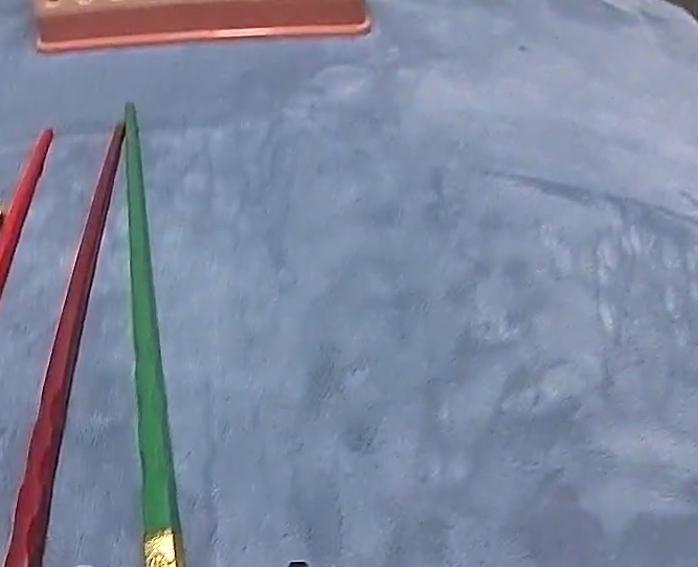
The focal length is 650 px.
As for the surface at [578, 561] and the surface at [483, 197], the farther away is the surface at [483, 197].
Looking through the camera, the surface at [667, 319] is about 20.3cm away.
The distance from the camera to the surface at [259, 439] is 15.8cm.
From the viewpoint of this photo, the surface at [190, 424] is 15.9cm away.
